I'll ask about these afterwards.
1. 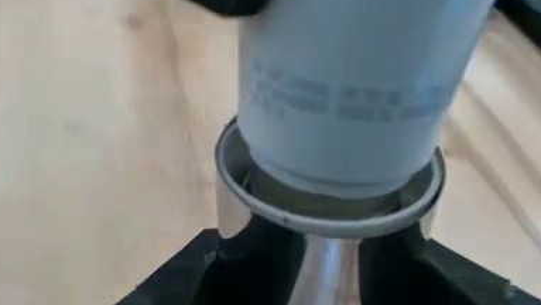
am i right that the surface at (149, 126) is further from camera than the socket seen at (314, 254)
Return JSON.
{"result": true}
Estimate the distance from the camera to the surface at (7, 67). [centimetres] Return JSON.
{"result_cm": 31.0}
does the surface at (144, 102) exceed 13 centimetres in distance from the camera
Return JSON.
{"result": true}
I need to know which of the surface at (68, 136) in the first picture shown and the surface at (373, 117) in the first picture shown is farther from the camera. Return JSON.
{"result": "surface at (68, 136) in the first picture shown"}
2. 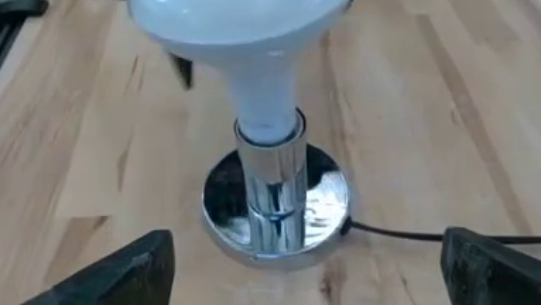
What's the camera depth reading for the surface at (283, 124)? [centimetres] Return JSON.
{"result_cm": 22.2}
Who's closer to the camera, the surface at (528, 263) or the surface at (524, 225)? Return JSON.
{"result": "surface at (528, 263)"}
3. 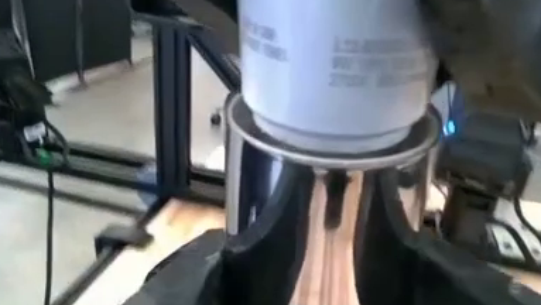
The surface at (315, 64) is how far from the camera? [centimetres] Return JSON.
{"result_cm": 6.5}
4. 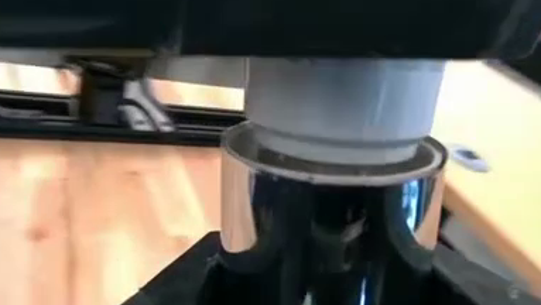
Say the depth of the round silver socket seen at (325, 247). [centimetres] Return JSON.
{"result_cm": 6.8}
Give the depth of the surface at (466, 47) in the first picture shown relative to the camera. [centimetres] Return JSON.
{"result_cm": 6.2}
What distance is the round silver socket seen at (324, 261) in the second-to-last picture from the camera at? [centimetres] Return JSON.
{"result_cm": 7.9}
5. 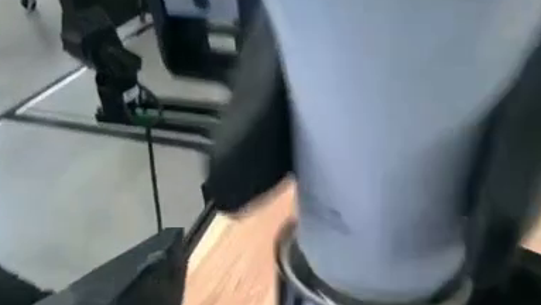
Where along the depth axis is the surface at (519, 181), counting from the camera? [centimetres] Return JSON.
{"result_cm": 6.1}
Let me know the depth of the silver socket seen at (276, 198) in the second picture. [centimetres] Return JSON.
{"result_cm": 25.7}
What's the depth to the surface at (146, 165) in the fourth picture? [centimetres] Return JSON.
{"result_cm": 53.5}
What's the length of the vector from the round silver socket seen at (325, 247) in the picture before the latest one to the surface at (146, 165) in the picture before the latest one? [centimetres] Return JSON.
{"result_cm": 49.2}
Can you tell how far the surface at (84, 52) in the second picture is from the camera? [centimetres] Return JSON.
{"result_cm": 44.8}
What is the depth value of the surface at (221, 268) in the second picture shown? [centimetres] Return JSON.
{"result_cm": 28.3}
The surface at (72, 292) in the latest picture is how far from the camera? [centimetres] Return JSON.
{"result_cm": 6.9}
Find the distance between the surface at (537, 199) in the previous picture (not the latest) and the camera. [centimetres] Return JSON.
{"result_cm": 63.9}
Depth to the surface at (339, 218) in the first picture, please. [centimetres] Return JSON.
{"result_cm": 7.0}
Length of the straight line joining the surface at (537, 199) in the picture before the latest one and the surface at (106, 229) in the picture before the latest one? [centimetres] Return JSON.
{"result_cm": 57.5}
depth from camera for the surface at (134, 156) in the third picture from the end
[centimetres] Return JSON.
{"result_cm": 64.4}
